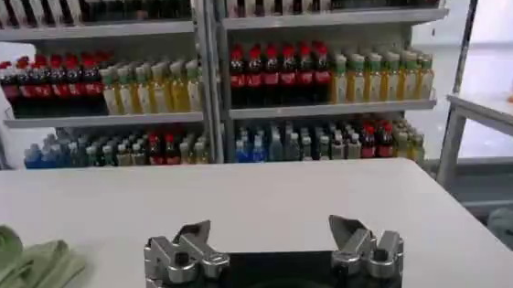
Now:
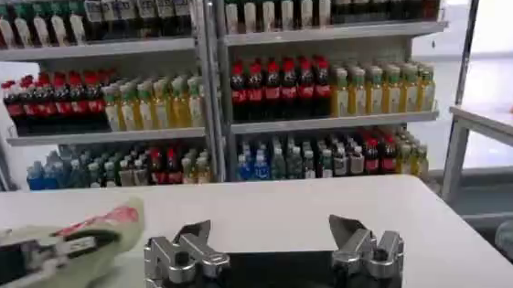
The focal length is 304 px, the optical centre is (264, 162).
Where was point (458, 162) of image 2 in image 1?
[455, 149]
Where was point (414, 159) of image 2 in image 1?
[411, 147]
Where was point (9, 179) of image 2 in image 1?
[6, 162]
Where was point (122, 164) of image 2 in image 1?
[120, 147]
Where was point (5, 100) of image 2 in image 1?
[2, 81]
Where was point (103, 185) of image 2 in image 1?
[101, 166]
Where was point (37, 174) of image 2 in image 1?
[35, 156]
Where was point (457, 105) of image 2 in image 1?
[455, 94]
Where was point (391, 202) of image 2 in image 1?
[387, 184]
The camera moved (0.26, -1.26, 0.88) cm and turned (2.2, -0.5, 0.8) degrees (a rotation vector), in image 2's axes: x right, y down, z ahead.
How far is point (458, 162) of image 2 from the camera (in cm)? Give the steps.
Same point in image 1: (455, 149)
Lens distortion: small
Corrected for the turn = (455, 149) rotated by (-2.2, 0.5, -0.8) degrees = (458, 158)
Parallax in y = 158 - 162 = -4 px, too small to triangulate
Depth by eye ~ 115.9 cm
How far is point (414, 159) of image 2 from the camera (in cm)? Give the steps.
Same point in image 1: (411, 147)
Lens distortion: small
Corrected for the turn = (411, 147) rotated by (-2.2, 0.5, -0.8) degrees = (414, 157)
Parallax in y = 157 - 159 = -2 px, too small to triangulate
Depth by eye ~ 133.3 cm
